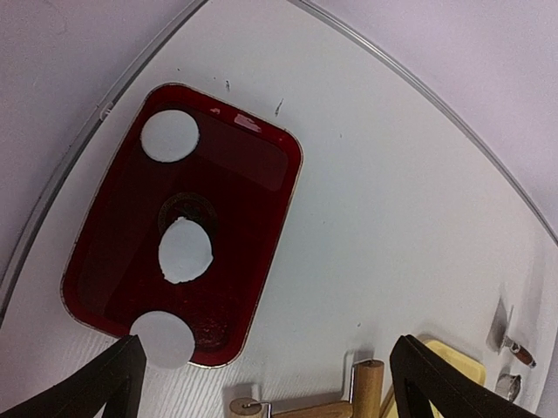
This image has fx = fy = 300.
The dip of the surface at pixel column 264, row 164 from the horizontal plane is 1°.
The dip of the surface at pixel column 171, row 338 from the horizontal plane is 29°.
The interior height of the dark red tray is 14 mm.
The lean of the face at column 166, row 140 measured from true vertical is 84°.
